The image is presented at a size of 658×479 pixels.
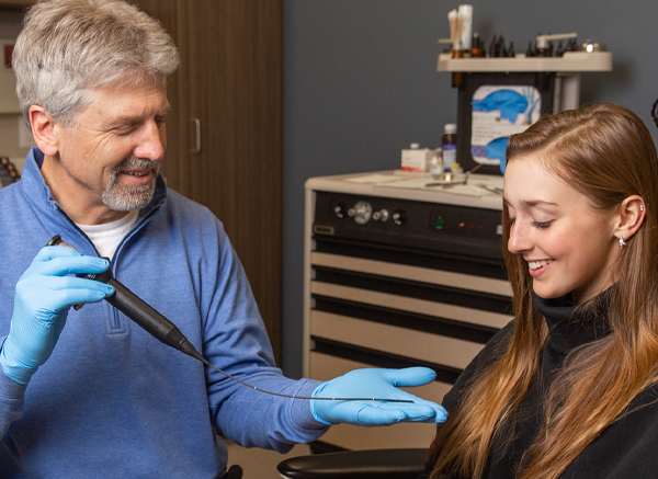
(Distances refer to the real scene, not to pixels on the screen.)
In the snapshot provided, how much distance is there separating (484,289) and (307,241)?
0.63 meters

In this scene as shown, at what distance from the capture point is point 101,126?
108cm

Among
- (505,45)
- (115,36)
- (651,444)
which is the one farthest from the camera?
(505,45)

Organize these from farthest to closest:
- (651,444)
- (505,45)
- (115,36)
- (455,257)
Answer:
(505,45) > (455,257) > (115,36) > (651,444)

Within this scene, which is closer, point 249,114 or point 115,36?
point 115,36

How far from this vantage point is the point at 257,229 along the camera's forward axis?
2.84m

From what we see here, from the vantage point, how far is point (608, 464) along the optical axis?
3.12ft

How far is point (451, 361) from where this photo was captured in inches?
80.6

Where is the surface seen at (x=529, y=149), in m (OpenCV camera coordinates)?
(0.31, -0.14, 1.08)

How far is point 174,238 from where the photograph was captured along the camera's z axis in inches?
49.8

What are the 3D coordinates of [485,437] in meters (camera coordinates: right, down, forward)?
(0.26, 0.33, 1.15)

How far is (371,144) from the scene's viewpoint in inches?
110

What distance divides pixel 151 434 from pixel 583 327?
0.73 meters

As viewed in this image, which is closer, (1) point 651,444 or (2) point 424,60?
(1) point 651,444

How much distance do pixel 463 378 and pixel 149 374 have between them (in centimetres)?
58

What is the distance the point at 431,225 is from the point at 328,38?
1.15 metres

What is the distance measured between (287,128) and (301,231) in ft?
1.47

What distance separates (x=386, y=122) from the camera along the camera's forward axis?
8.98 feet

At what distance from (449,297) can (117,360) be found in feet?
3.73

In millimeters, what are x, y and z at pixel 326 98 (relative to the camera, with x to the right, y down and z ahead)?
(-11, -589, 2877)

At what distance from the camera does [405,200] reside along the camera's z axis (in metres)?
2.08

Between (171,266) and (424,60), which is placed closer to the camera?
(171,266)

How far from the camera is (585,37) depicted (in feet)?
7.45
